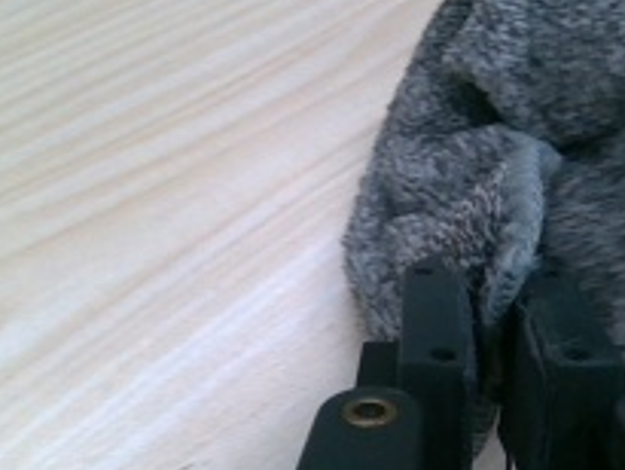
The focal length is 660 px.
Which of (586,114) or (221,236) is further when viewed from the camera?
(221,236)

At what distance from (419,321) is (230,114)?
0.131 metres

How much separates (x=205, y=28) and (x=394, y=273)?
0.421 feet

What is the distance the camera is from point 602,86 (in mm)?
125

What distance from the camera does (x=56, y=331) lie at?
16.3cm

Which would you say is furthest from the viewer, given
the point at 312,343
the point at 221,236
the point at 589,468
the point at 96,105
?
the point at 96,105

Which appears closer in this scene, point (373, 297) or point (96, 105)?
point (373, 297)

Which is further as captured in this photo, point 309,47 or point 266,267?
point 309,47

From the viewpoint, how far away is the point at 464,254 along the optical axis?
11.6 centimetres

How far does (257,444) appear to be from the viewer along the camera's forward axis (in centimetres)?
14.1

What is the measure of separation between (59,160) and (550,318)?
0.504ft

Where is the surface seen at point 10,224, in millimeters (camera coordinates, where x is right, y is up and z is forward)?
(-76, 2, 183)

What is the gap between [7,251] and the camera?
0.178m

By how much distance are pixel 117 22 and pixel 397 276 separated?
0.148 metres

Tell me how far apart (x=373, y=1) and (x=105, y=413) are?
0.161 metres

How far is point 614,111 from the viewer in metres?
0.126

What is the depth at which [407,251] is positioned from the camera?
133 mm

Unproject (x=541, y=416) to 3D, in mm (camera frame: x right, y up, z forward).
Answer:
(28, -22, 75)

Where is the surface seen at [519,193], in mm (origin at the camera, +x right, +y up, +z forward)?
(36, 7, 111)

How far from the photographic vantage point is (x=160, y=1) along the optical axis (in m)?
0.239

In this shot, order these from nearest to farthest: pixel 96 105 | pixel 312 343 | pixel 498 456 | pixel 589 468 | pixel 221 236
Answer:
pixel 589 468 < pixel 498 456 < pixel 312 343 < pixel 221 236 < pixel 96 105

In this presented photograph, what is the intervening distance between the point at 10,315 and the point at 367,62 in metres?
0.125

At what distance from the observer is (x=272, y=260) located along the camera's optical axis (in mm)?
170
